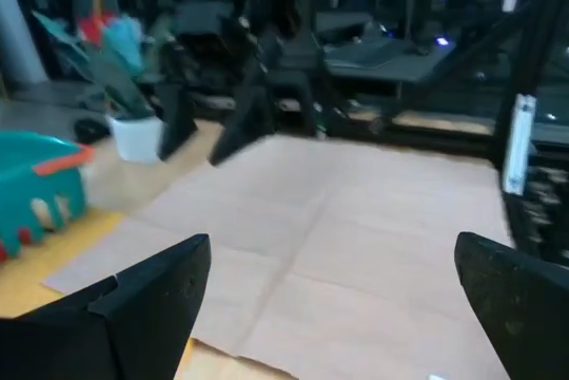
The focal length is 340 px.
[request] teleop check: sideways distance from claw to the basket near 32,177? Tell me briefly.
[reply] Just about 29.8 cm left.
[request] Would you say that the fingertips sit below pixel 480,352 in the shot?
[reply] No.
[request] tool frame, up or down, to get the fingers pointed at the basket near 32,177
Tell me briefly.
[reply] Move the gripper down.
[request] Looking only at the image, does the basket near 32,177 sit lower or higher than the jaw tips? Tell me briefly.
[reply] The basket near 32,177 is higher in the image.
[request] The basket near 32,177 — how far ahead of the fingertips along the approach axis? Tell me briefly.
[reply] Estimated 25.6 cm.
